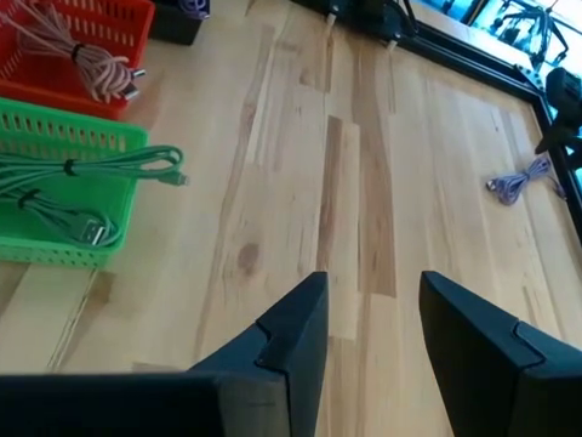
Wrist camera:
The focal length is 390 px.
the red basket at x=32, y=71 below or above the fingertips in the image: Above
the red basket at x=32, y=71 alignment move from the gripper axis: Left by 11.8 in / up by 2.3 in
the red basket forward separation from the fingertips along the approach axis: 11.4 in
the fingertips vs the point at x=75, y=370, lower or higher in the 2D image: Higher
